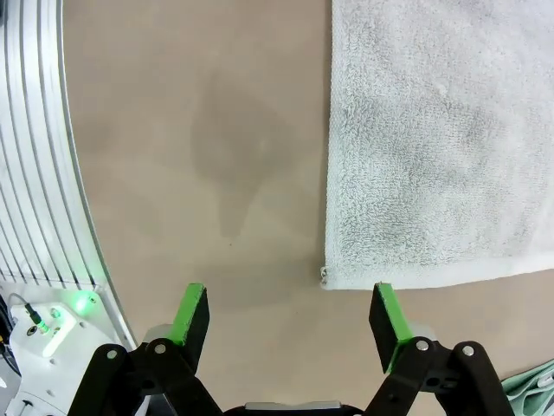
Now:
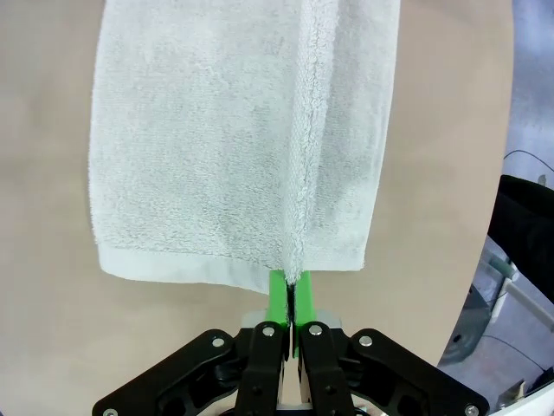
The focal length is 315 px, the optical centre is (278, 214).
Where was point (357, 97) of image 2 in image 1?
out of view
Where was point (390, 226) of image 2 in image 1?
out of view
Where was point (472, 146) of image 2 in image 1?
out of view
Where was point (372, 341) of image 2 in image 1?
on the gripper
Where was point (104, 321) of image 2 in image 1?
[486, 324]
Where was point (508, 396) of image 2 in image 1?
out of view
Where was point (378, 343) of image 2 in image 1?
on the gripper
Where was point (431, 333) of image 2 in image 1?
out of view
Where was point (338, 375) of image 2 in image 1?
on the gripper
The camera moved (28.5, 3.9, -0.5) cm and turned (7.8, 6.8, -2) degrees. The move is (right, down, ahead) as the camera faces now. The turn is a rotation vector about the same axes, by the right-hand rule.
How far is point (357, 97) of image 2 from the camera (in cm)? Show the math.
Match in image 1: out of view, so can't triangulate
Depth by eye ≈ 18.5 cm
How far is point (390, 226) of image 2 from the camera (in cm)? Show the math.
Match in image 1: out of view, so can't triangulate
Depth by eye ≈ 21.6 cm
